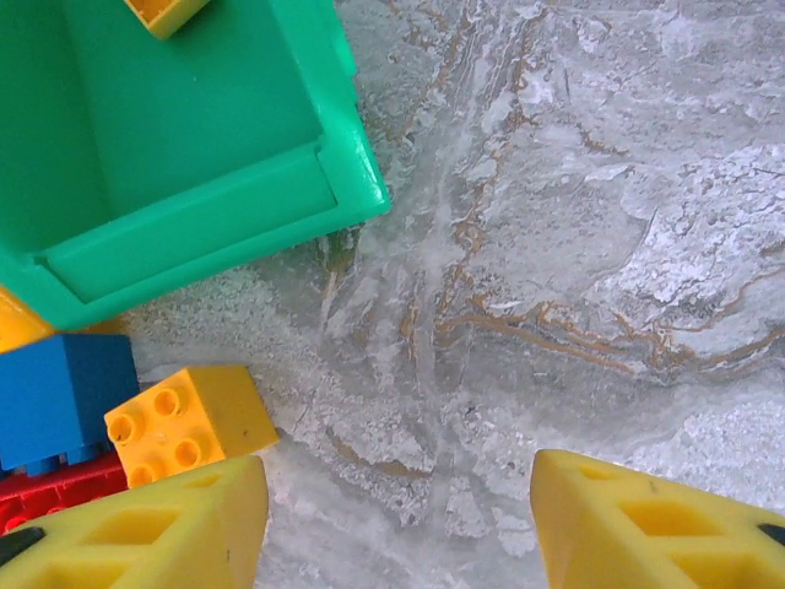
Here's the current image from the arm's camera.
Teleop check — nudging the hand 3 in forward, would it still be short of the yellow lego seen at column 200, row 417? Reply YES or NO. NO
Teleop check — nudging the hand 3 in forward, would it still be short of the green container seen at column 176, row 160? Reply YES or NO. YES
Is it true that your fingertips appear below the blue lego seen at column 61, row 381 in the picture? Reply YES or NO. YES
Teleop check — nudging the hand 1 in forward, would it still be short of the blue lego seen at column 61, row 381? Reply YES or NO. YES
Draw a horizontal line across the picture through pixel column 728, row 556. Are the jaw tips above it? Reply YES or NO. YES
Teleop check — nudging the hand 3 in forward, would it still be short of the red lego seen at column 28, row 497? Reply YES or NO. NO
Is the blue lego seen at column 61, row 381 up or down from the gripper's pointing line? down
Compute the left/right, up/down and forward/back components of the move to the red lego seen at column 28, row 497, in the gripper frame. left by 5.0 in, down by 2.4 in, forward by 1.9 in
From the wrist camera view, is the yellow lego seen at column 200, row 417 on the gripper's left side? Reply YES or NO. YES
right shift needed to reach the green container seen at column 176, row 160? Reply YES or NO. NO
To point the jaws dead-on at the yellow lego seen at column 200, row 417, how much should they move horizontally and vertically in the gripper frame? left by 2.3 in, down by 0.8 in
